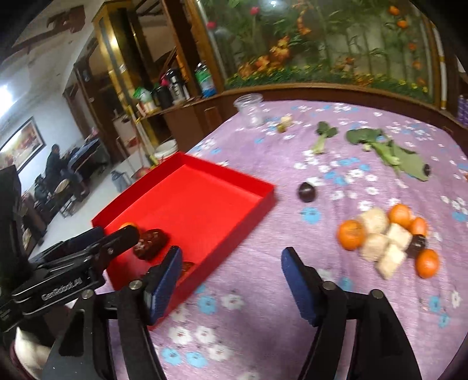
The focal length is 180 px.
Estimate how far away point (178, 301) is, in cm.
16.6
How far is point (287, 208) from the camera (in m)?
0.235
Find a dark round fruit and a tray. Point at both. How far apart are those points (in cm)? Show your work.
Dark round fruit: at (306, 191), depth ~ 22.5 cm
Tray: at (263, 187), depth ~ 24.2 cm
Difference across the image ~ 5.7 cm
Depth difference = 24.2 - 22.5 = 1.7 cm
Total distance = sqrt(difference across the image**2 + depth difference**2) = sqrt(5.7**2 + 1.7**2) = 5.9 cm
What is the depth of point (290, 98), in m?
1.084
